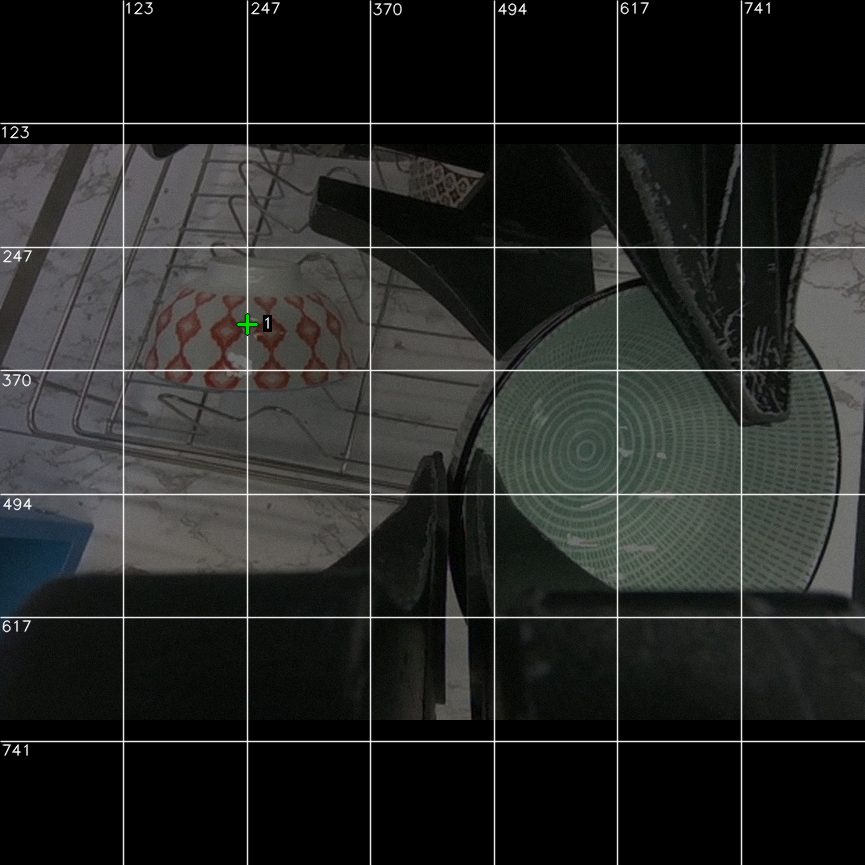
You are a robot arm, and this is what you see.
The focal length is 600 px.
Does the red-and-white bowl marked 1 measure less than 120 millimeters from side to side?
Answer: Yep
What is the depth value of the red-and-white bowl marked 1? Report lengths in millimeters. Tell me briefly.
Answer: I'd estimate 295 millimeters.
